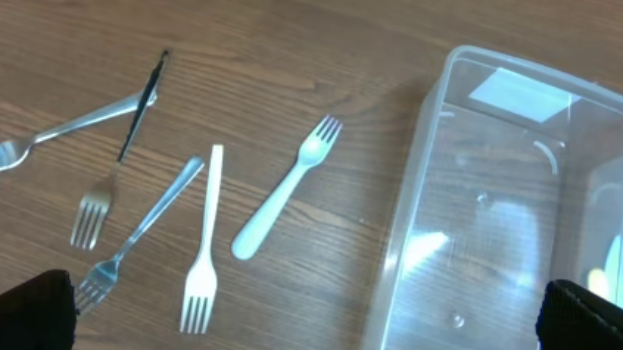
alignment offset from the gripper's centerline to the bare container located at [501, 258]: 18.5 centimeters right, 24.5 centimeters down
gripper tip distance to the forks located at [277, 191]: 36.0 centimeters
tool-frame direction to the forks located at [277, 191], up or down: down
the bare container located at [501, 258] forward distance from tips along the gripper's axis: 28.7 centimeters
